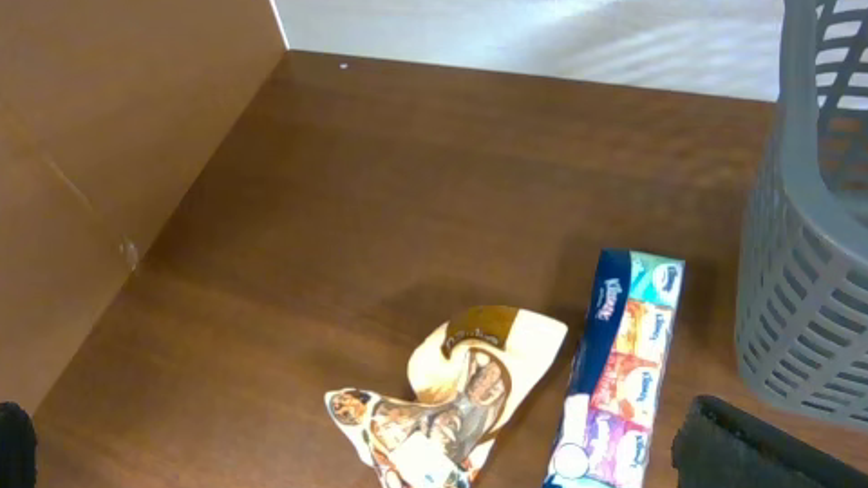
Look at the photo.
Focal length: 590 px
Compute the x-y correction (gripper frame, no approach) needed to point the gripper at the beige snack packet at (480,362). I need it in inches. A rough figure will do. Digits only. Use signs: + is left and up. [-3, -10]
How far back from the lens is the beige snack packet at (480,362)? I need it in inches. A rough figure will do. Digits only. 20
